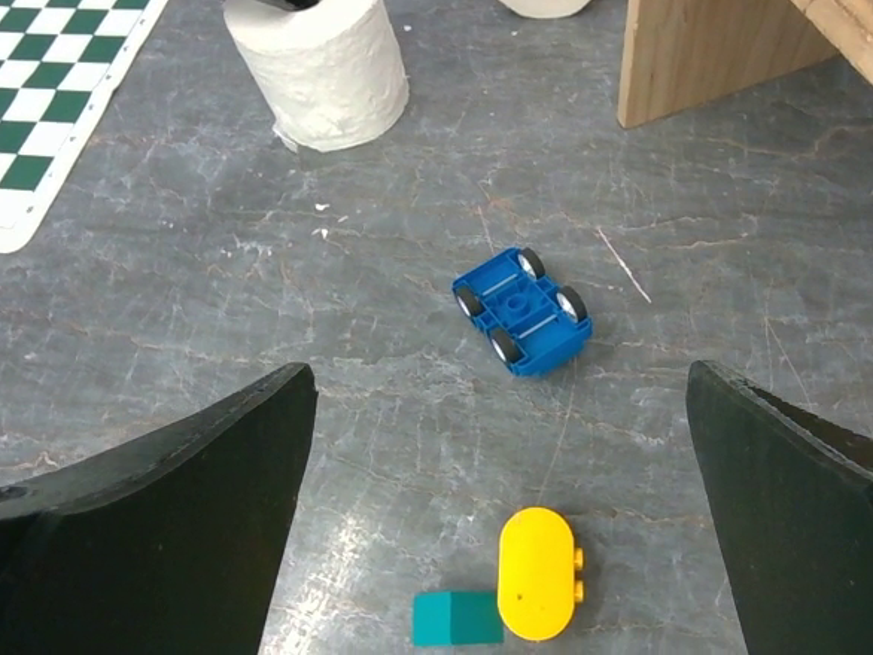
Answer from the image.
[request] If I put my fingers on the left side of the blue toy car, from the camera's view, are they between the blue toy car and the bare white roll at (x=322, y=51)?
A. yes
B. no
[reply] A.
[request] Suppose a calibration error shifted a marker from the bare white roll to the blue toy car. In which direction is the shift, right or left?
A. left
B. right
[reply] B.
